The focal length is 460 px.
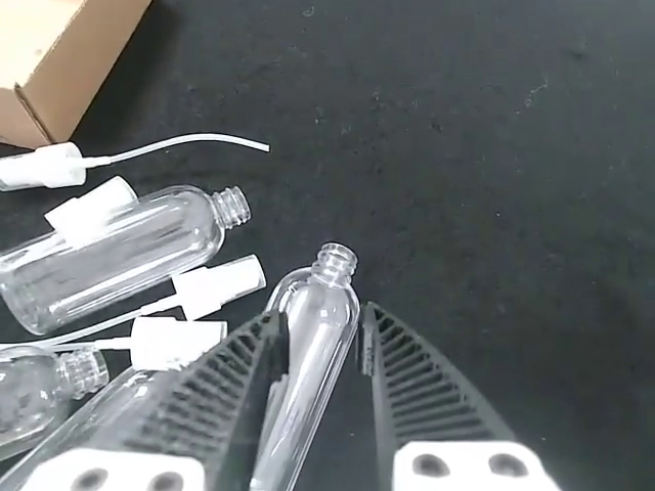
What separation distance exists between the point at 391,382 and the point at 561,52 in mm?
304

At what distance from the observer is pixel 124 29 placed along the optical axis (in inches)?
11.67

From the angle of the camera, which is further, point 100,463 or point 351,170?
point 351,170

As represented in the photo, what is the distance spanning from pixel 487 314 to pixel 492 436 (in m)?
0.16

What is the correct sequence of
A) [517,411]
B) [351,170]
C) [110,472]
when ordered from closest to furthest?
[110,472] → [517,411] → [351,170]

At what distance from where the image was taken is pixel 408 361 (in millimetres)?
108

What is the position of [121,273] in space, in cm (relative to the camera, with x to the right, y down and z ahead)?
(-9.4, 1.6, 22.0)

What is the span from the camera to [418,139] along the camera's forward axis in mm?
279

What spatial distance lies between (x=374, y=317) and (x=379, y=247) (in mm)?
122

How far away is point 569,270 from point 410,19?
7.79 inches

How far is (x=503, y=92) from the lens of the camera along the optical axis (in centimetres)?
29.8

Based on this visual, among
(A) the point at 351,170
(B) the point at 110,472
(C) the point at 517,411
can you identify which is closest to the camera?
(B) the point at 110,472

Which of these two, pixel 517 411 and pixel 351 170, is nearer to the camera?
pixel 517 411

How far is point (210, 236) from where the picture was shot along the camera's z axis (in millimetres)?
229

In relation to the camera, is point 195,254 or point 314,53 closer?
point 195,254

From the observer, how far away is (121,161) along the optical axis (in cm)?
26.2

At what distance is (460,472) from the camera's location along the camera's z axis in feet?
0.25

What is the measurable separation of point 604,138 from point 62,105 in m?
0.32

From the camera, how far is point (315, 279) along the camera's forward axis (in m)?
0.20

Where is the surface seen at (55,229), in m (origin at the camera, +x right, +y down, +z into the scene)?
(-0.131, -0.005, 0.231)

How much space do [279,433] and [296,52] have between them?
0.23 meters

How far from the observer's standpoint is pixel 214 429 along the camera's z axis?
88 millimetres

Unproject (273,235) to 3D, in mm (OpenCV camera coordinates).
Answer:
(-25, -2, 247)
